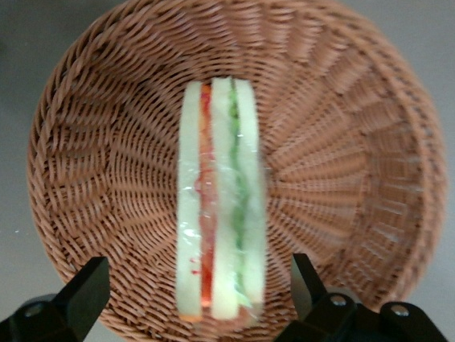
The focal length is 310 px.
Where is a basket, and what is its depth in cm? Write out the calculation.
Location: (364, 117)
Opposite edges: (28, 158), (444, 158)
Span in the image = 444 - 28 = 416 px
Physical span: about 28.7 cm
Depth = focal length * physical span / span in the image = 310 * 28.7 / 416 = 21.4 cm
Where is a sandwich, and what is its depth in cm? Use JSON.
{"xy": [223, 201], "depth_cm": 18.3}
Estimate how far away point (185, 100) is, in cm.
21.7
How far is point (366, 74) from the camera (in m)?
0.205
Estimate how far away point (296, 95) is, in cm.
24.1
